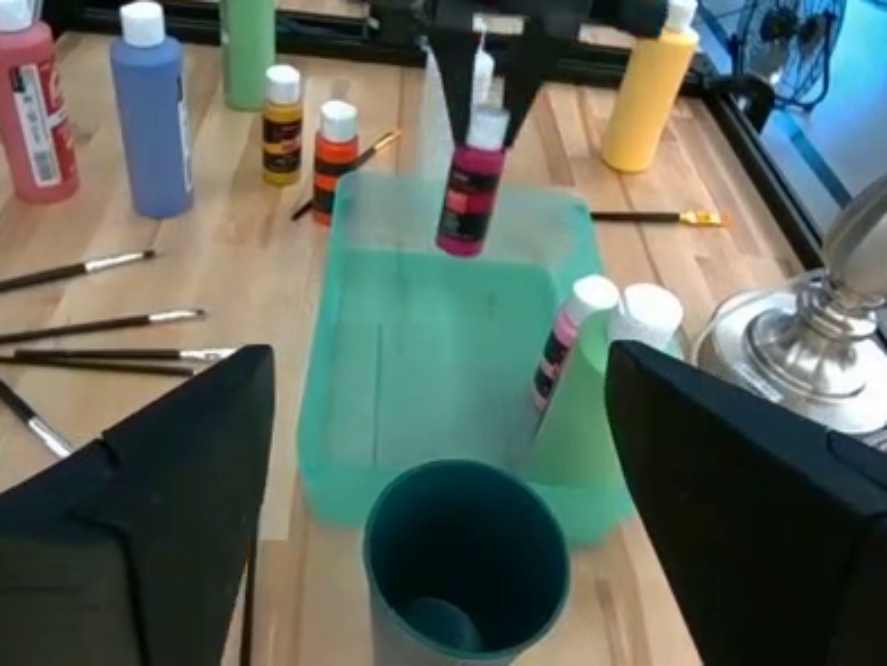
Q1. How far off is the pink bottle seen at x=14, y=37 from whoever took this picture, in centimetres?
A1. 49.2 cm.

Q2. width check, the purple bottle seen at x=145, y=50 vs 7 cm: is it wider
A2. No.

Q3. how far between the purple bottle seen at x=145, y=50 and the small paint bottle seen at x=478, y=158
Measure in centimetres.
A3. 23.9 cm.

